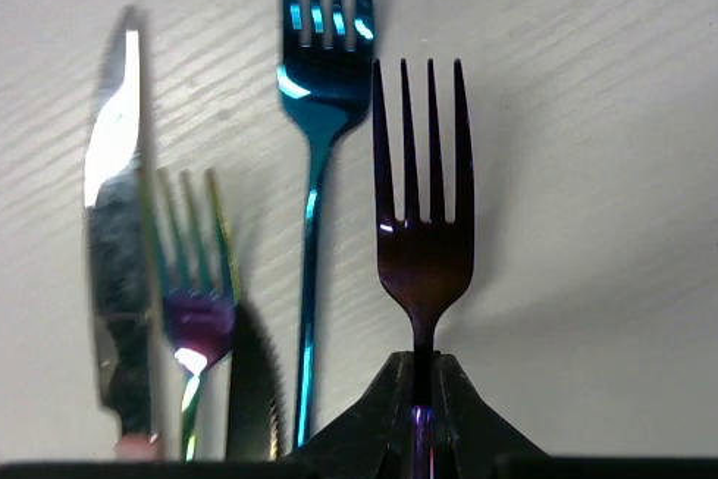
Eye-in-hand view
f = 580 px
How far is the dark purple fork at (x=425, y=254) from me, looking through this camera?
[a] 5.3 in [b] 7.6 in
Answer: a
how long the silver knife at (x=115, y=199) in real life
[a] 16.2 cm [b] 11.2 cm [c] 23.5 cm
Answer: b
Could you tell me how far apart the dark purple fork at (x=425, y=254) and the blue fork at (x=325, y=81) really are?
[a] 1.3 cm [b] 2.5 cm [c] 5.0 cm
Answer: c
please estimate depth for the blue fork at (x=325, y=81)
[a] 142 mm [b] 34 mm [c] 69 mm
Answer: a
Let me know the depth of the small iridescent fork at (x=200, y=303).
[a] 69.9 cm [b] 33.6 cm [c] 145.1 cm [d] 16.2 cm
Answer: d
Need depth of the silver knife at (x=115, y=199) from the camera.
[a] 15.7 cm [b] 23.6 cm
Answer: a
